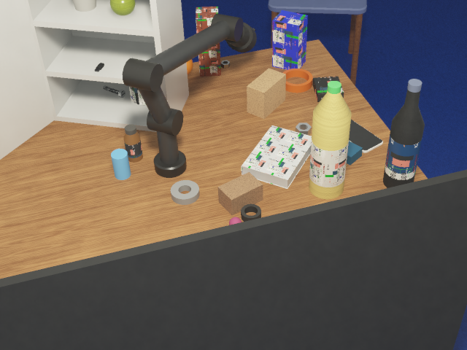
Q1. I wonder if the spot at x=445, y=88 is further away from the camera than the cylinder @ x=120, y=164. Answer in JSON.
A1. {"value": true}

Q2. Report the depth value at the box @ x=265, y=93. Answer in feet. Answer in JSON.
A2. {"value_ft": 6.3}

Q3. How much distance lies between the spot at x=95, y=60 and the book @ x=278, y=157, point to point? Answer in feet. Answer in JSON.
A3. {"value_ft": 1.9}

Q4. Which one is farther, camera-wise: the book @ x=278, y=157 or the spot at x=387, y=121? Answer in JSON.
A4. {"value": "spot at x=387, y=121"}

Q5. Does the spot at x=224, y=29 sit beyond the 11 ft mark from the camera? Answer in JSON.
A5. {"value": false}

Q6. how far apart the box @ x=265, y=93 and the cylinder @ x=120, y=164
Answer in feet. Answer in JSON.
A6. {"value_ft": 1.5}

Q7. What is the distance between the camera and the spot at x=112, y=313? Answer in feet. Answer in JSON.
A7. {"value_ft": 4.4}

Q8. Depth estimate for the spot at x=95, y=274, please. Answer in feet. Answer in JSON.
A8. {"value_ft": 4.2}

